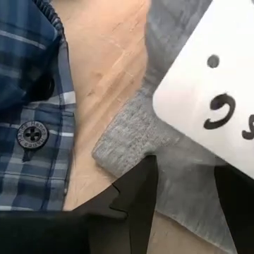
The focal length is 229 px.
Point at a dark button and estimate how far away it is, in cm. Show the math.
Position in the image: (32, 134)
Opposite edges: (18, 135), (47, 135)
Span in the image = 47 − 18 = 29 px
Actual span ≈ 1.3 cm
Depth = focal length × actual span ÷ span in the image = 229 × 1.3 ÷ 29 = 10.3 cm
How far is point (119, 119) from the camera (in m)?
0.116
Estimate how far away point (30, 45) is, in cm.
10.7
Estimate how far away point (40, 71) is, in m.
0.115
